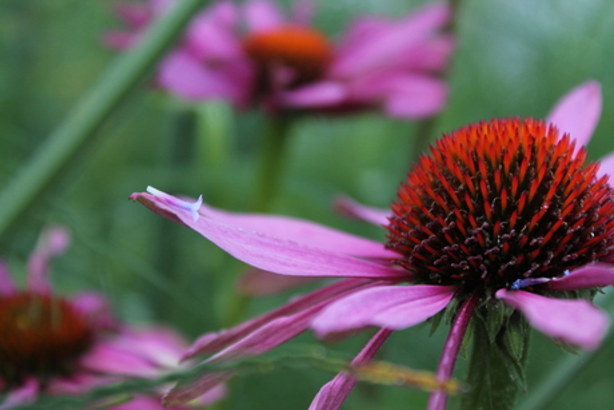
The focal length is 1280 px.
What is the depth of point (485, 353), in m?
0.188
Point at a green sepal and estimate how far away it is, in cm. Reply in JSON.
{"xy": [515, 335], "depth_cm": 18.4}
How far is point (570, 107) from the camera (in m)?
0.246
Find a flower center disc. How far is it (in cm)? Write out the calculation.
Position in the image: (290, 52)
Endpoints: (243, 44), (331, 58)
Size in the image = sqrt((331 - 243)^2 + (58 - 44)^2) = 89 px
Actual size: about 2.6 cm
Depth = focal length * actual size / size in the image = 1280 * 2.6 / 89 = 37.4 cm
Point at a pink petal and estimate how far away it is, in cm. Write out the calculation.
Position in the image: (267, 245)
Endpoints: (131, 196), (406, 277)
Size in the image = sqrt((406 - 131)^2 + (277 - 196)^2) = 287 px
Actual size: about 4.2 cm
Depth = focal length * actual size / size in the image = 1280 * 4.2 / 287 = 18.7 cm
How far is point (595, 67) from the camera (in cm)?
44.8
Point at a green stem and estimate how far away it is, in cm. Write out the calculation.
Position in the image: (271, 163)
Endpoints: (260, 211), (280, 116)
Size in the image = sqrt((280 - 260)^2 + (211 - 116)^2) = 97 px
Actual size: about 2.5 cm
Depth = focal length * actual size / size in the image = 1280 * 2.5 / 97 = 33.0 cm
